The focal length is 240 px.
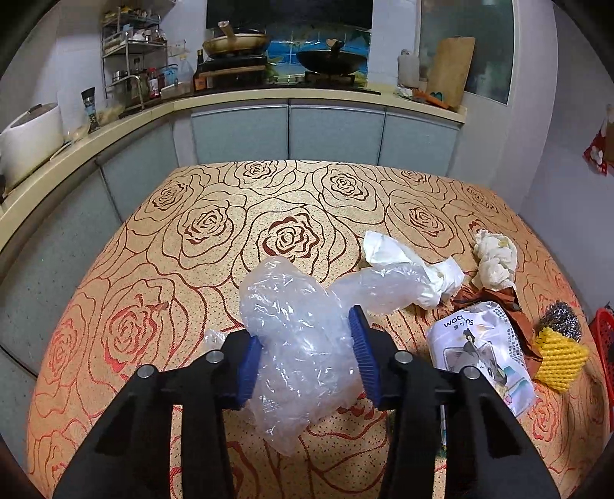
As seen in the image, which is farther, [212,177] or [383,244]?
[212,177]

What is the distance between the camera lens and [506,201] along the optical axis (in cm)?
72.4

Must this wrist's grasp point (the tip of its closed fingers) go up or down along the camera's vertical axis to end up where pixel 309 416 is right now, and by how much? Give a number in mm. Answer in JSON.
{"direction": "down", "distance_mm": 43}

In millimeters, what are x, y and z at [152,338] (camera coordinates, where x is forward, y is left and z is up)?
(145, 118, -64)

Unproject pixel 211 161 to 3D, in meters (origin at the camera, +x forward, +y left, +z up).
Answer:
(0.815, 0.370, 0.365)

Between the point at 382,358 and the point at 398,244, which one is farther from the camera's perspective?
the point at 398,244

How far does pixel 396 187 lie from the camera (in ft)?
1.093

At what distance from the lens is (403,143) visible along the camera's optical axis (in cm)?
83.0

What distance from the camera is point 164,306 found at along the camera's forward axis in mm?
167

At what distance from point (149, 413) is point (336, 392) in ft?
0.265

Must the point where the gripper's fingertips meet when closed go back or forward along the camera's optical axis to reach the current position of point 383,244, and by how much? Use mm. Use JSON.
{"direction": "forward", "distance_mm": 47}

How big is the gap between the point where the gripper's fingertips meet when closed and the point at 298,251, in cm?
9.7

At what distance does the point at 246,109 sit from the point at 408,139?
635 millimetres

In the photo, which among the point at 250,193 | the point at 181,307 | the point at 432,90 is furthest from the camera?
the point at 432,90

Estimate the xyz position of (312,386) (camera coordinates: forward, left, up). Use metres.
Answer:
(0.096, -0.003, -0.060)

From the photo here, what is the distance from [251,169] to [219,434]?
1.196ft

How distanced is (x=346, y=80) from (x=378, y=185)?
88.8cm

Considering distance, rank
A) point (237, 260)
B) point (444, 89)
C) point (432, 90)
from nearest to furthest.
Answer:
1. point (237, 260)
2. point (444, 89)
3. point (432, 90)

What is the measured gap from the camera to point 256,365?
0.291 feet

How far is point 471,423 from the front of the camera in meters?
0.041

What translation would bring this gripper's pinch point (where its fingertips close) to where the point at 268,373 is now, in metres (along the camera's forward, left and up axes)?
(-0.034, 0.017, -0.018)

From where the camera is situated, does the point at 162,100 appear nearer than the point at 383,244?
No

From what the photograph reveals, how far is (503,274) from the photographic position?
159mm

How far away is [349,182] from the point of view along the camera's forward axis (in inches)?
13.08

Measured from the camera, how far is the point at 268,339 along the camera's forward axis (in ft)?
0.323

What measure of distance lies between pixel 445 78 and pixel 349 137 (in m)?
0.604

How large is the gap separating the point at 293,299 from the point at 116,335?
0.532ft
